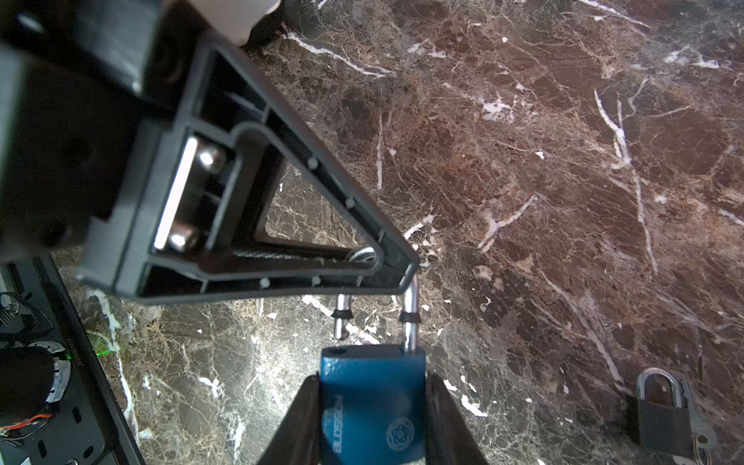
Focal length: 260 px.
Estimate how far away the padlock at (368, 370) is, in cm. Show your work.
Real span: about 3.6 cm
Edges: (319, 371), (425, 370)
Apparent span = sqrt((425 - 319)^2 + (371 - 370)^2) = 106 px
Distance = focal length * real span / apparent span = 260 * 3.6 / 106 = 8.8 cm
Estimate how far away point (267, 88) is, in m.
0.065
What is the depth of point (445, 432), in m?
0.064
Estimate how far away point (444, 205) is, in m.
0.252
